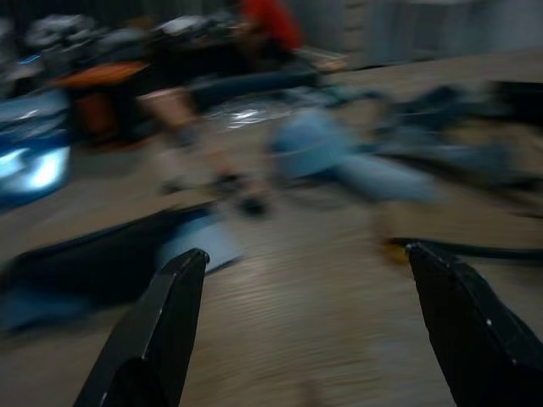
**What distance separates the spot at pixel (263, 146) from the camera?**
Looks like 388 millimetres.

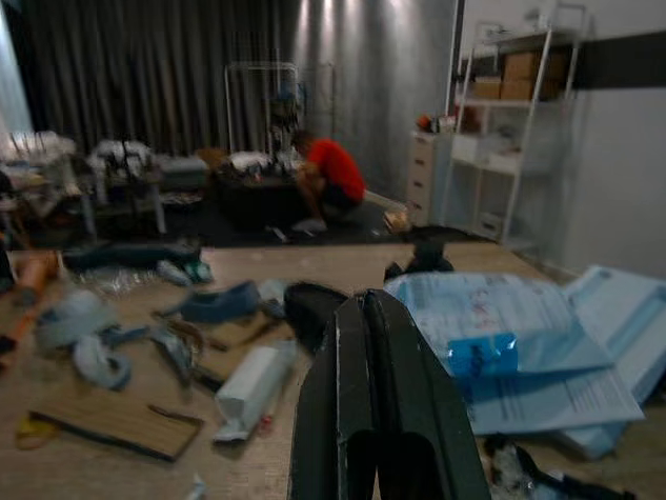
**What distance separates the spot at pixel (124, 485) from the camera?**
Looks like 307 millimetres.

